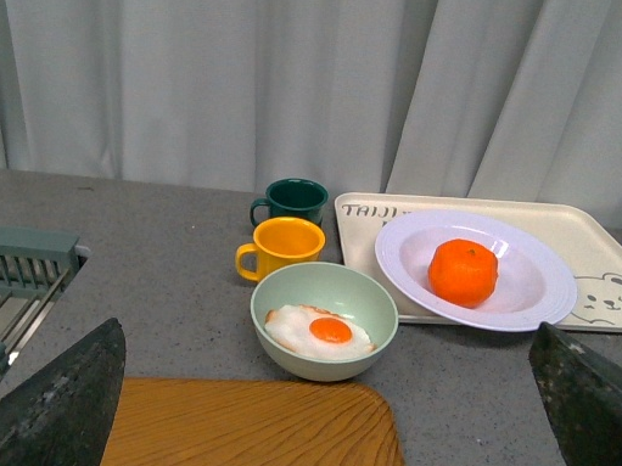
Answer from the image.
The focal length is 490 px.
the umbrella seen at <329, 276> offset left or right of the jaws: umbrella not found
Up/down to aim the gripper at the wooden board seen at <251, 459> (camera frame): down
